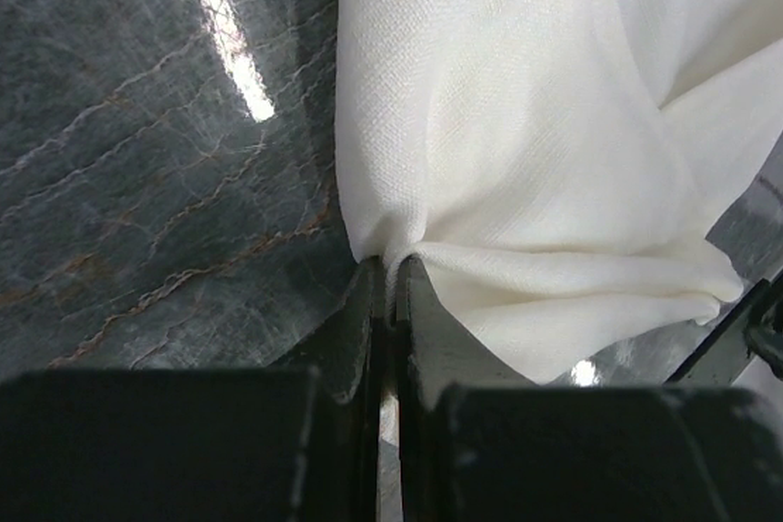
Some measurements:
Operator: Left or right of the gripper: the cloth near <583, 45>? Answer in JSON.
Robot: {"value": "right"}
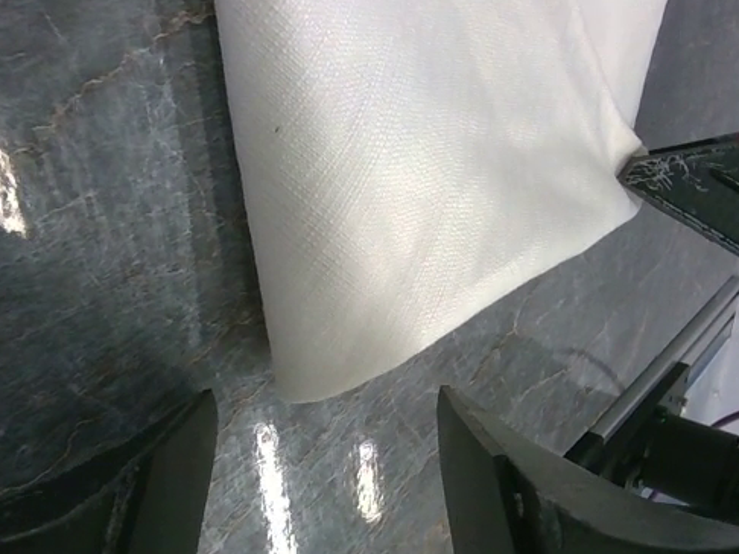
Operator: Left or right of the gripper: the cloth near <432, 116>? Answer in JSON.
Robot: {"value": "right"}
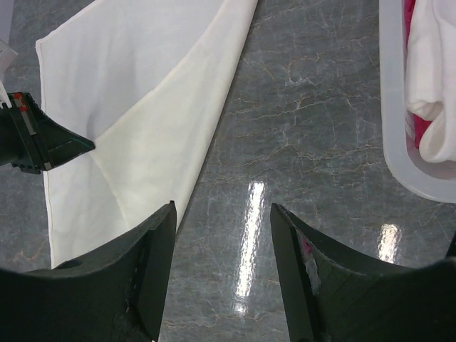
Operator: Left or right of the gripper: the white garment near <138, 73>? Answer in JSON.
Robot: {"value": "left"}
